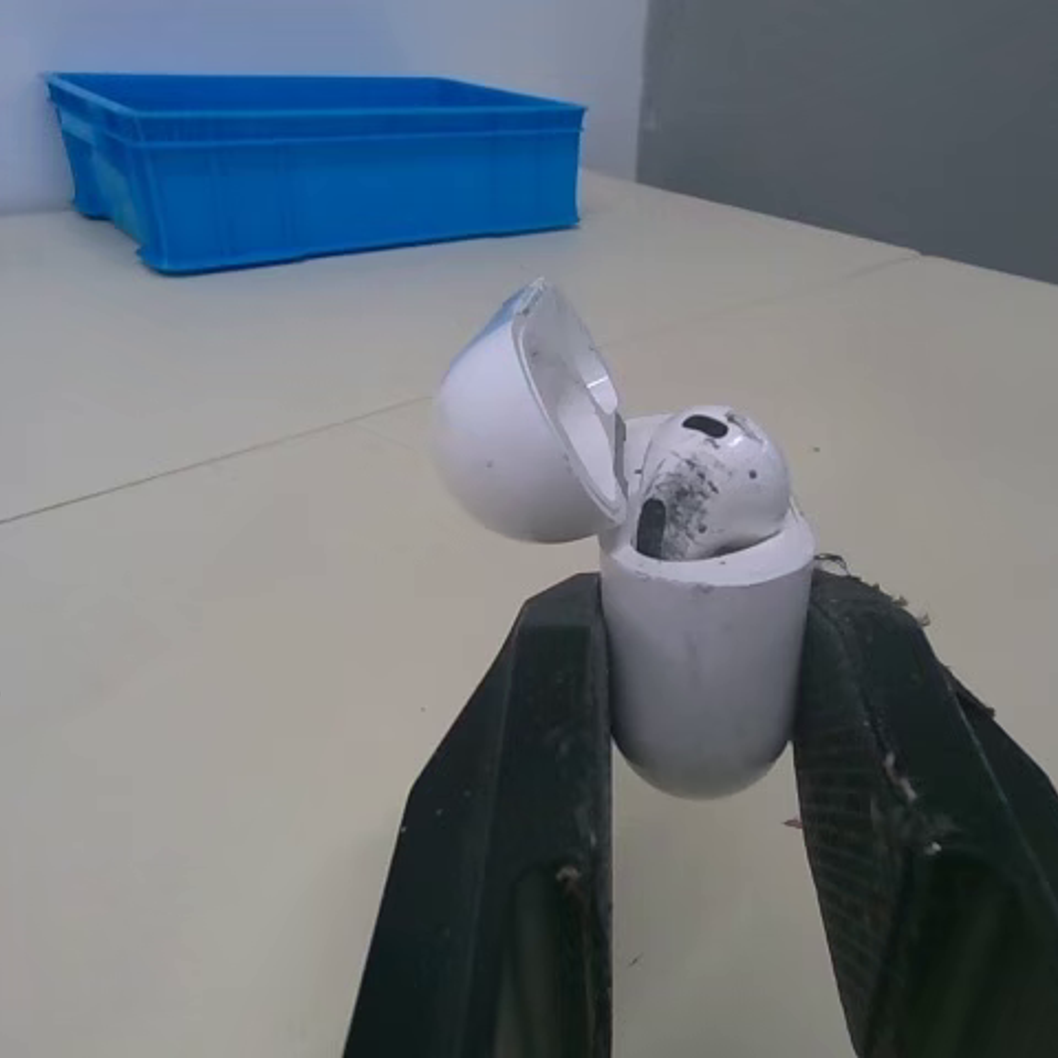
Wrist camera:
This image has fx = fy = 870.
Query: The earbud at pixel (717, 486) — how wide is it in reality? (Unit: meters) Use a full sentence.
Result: To fit around the earbud at pixel (717, 486), the fingers should spread 0.013 m.
